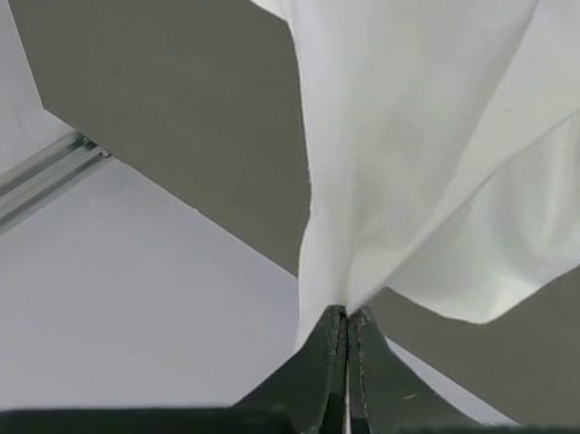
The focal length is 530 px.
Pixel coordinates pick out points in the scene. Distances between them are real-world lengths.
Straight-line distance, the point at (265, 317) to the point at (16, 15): 30 cm.
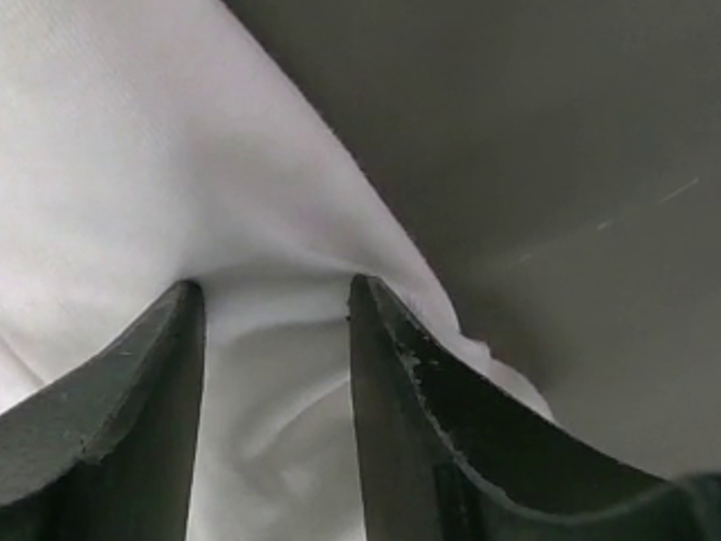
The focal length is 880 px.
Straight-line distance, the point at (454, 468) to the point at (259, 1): 7 cm.
